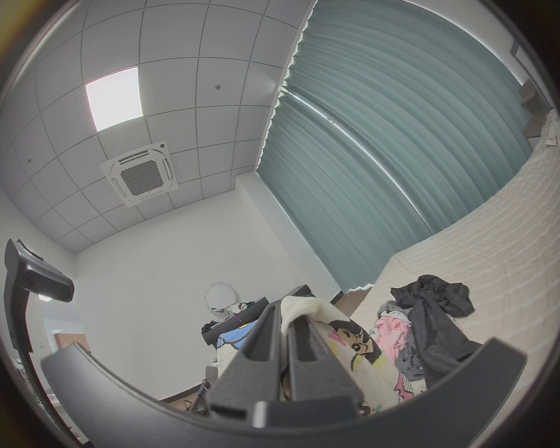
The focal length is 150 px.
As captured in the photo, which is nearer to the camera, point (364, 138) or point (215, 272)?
point (364, 138)

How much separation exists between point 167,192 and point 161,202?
0.924 ft

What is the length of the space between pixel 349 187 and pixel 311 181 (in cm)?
59.2

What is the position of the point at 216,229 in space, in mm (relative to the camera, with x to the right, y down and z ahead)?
(-1140, 89, 2615)

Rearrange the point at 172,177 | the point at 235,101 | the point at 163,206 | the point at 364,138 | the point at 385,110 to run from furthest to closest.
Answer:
the point at 163,206
the point at 172,177
the point at 235,101
the point at 364,138
the point at 385,110

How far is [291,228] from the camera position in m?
2.652

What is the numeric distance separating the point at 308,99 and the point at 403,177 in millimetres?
1413

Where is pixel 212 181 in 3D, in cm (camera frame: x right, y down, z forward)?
(-125.5, -79.7, 260.6)

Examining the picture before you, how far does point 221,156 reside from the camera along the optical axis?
7.452 feet

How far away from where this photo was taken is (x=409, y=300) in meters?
0.421

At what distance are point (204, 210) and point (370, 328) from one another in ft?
9.692

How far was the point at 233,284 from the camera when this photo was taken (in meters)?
2.248

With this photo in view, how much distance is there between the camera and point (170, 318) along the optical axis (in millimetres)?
1675

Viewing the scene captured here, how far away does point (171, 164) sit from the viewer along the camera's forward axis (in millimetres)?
1788

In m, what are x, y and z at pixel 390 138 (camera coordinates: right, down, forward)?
(1.002, -0.771, 1.056)

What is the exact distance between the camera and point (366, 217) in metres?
1.562

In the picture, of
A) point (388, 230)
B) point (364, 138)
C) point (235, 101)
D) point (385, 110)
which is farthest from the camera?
point (235, 101)

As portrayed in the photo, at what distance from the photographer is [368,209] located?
1.512 m

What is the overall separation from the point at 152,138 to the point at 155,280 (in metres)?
2.023

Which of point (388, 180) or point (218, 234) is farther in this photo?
point (218, 234)

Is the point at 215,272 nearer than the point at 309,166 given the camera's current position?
No

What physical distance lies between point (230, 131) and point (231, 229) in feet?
5.449

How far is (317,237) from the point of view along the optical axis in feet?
7.743
